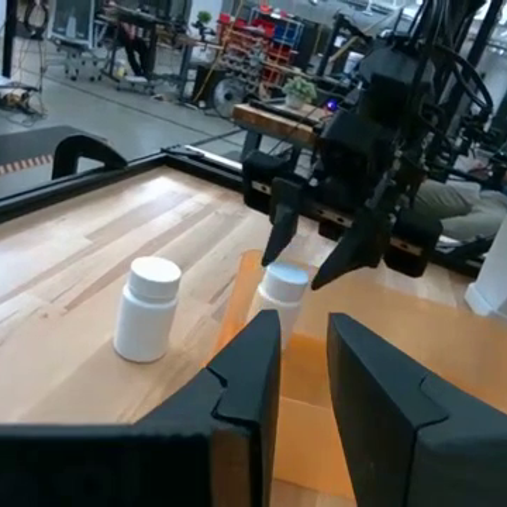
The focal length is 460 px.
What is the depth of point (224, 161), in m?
0.862
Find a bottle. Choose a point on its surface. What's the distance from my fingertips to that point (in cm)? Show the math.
Where the fingertips would meet: pixel (309, 337), depth ~ 11.0 cm
Bottle: pixel (155, 273), depth ~ 31.6 cm
Forward = object depth - fingertip depth = 31.6 - 11.0 = 20.6 cm
Right of the fingertips ~ -8.7 cm
Down from the fingertips ~ -0.8 cm
Straight-line distance = sqrt(forward**2 + right**2 + down**2) = sqrt(20.6**2 + (-8.7)**2 + (-0.8)**2) = 22.4 cm
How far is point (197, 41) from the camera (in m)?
4.170
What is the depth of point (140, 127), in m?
3.866
